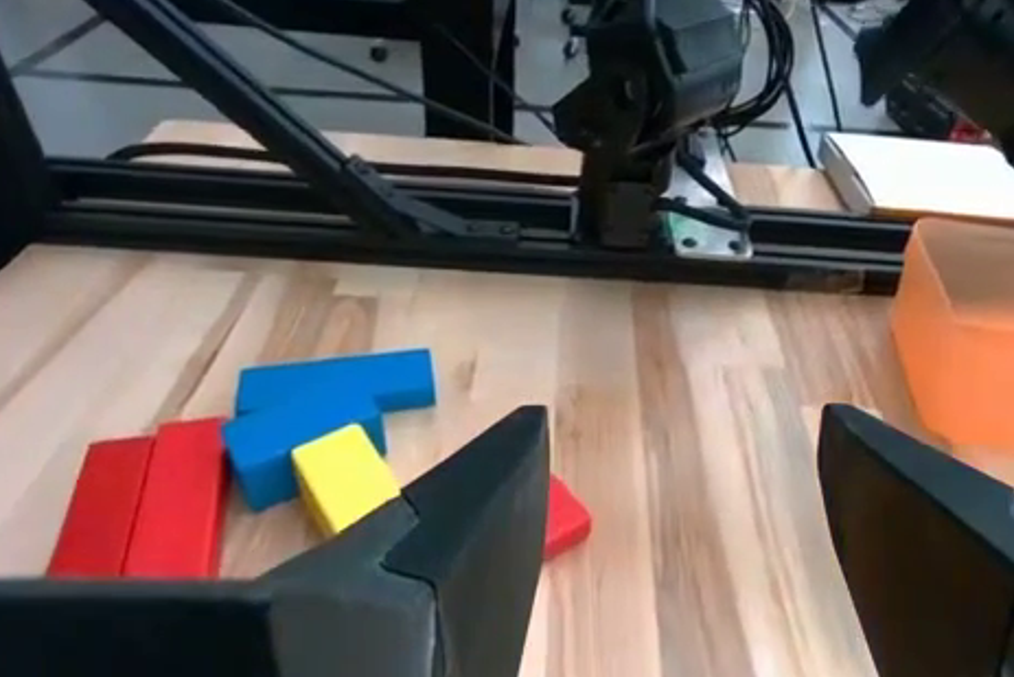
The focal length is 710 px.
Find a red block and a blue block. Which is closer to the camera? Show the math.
Red block: pixel (176, 540), depth ≈ 26.9 cm
Blue block: pixel (268, 432), depth ≈ 30.1 cm
Comparison: 26.9 < 30.1
Closer: red block
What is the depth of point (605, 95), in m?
0.39
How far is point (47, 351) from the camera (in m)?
0.36
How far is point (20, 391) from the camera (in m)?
0.34
